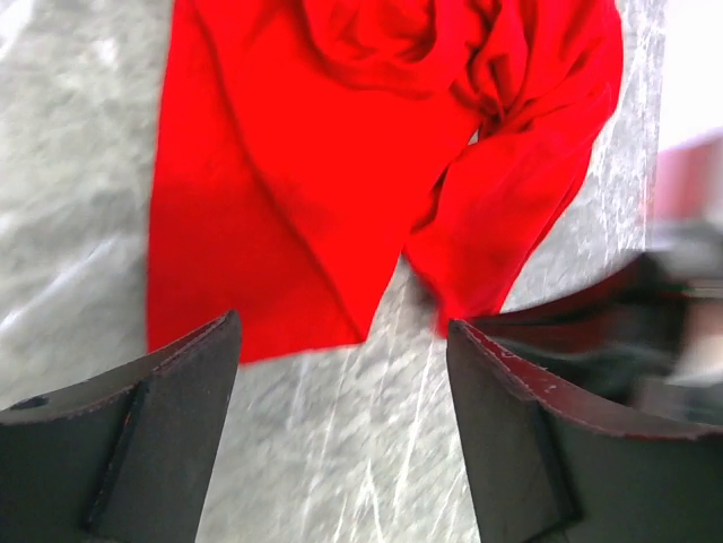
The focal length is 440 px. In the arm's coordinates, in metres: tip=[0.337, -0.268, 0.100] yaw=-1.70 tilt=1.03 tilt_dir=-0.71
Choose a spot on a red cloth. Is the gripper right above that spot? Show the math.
Red cloth: at (320, 119)
Going straight down, the gripper lands at: (233, 299)
Offset right in the picture ≈ 0.043 m
Offset up in the picture ≈ 0.088 m
Picture right, in the arm's axes = (cos(yaw), sin(yaw)) = (cos(-1.70), sin(-1.70)) = (-0.129, -0.992)
Picture up, in the arm's axes = (-sin(yaw), cos(yaw)) = (0.992, -0.129)
Move = offset right × picture right + offset up × picture up = 0.043 × (-0.129, -0.992) + 0.088 × (0.992, -0.129) = (0.082, -0.054) m
New position = tip + move = (0.337, -0.268) + (0.082, -0.054) = (0.419, -0.322) m
Distance to move = √(0.082² + (-0.054)²) = 0.098 m
Lined up (within 0.02 m)? 0.098 ≥ 0.02, so no
